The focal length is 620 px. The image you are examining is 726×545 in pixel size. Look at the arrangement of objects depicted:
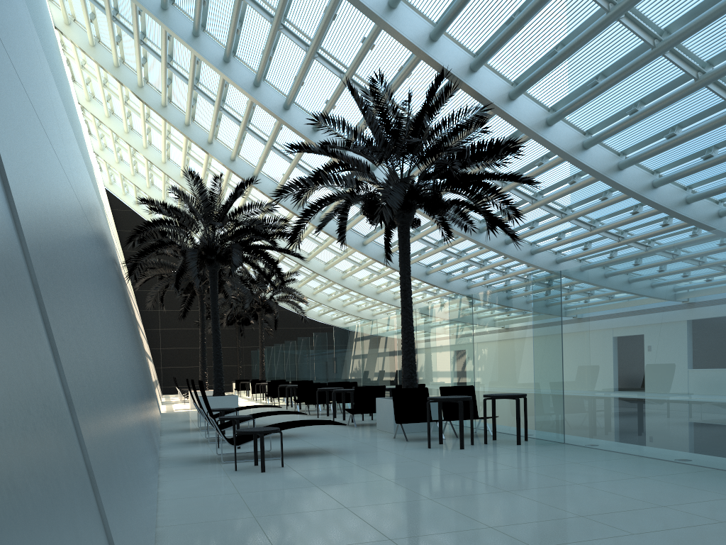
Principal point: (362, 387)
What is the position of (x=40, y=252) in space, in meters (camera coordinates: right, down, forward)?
(-1.47, -0.61, 2.81)

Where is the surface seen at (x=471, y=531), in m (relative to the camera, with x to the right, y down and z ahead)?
(0.81, 1.08, 4.62)

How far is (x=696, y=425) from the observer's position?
7133mm

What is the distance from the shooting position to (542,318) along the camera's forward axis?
9.34 m

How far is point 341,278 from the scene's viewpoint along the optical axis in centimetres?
3020

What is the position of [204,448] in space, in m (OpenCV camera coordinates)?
(-2.66, 1.02, 10.38)

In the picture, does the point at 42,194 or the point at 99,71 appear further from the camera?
the point at 99,71

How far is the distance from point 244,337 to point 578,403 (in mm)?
32967

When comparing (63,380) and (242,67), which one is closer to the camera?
(63,380)

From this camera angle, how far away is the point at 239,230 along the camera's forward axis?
1609cm

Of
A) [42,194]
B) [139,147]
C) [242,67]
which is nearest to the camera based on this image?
[42,194]

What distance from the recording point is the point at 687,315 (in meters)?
7.20

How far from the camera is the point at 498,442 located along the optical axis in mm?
9916

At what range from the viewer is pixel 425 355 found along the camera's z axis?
1443 centimetres

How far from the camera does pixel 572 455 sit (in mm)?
8227

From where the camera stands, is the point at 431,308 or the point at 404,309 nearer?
the point at 404,309

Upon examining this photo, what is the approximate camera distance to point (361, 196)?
11.7 metres

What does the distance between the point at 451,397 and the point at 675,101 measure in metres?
6.55

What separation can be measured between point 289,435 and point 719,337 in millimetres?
7639

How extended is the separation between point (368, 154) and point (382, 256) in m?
11.7

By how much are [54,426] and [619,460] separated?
7102 millimetres

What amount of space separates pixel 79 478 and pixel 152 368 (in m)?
26.0

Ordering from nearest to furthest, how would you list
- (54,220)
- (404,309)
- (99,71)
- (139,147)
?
1. (54,220)
2. (404,309)
3. (99,71)
4. (139,147)
